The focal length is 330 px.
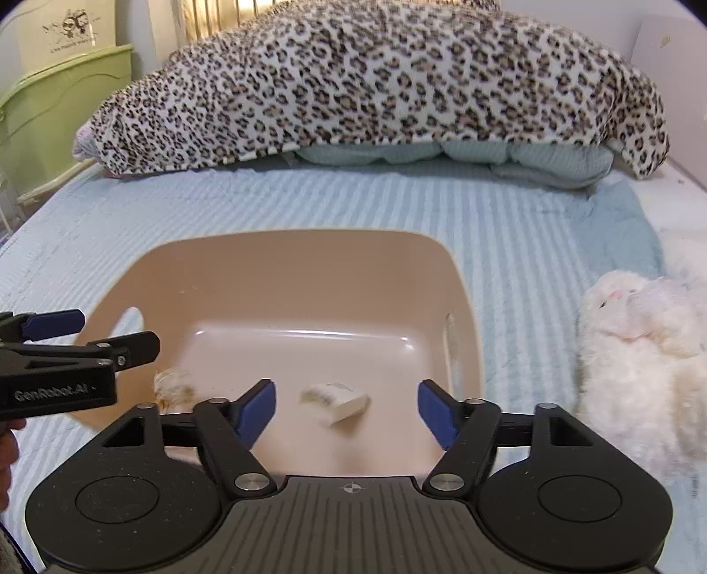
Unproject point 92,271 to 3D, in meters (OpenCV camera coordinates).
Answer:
(-0.439, -0.064, 0.425)

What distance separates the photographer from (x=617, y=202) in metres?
0.44

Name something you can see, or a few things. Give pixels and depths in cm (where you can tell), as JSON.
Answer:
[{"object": "beige plastic basket", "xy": [283, 283], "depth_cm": 31.1}, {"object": "white plush toy", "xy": [641, 353]}, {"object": "striped bed", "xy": [530, 230], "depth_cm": 44.1}]

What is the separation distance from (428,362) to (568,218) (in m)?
0.41

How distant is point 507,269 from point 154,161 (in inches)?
31.58

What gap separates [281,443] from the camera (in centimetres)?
25.6

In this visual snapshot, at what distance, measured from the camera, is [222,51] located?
52.2 cm

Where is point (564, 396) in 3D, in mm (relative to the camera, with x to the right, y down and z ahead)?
(195, 80, 253)

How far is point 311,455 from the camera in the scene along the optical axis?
248mm

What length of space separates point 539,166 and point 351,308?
503 mm

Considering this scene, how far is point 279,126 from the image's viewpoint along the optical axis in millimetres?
555

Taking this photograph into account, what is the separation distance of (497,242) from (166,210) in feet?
1.92

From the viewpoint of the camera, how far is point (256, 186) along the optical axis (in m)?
0.57

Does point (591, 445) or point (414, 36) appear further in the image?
point (414, 36)

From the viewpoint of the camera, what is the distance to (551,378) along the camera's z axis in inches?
10.60

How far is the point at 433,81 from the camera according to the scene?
44.4 centimetres

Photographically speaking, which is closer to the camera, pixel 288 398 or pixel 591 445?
pixel 591 445
